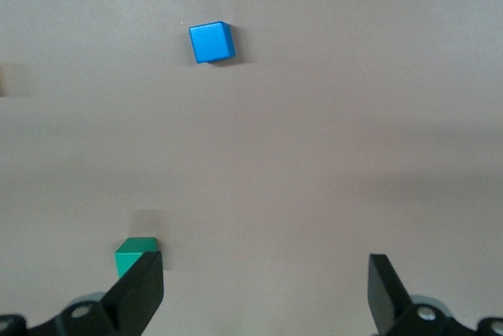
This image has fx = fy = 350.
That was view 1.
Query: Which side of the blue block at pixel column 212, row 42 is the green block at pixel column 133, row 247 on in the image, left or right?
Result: left
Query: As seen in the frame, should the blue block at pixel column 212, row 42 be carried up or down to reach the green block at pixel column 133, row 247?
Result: down
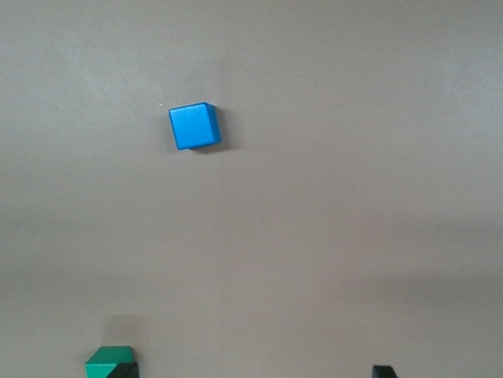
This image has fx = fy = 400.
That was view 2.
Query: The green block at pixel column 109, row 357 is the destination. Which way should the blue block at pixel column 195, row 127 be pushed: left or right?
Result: left
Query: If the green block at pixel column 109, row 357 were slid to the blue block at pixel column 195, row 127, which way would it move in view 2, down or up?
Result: up
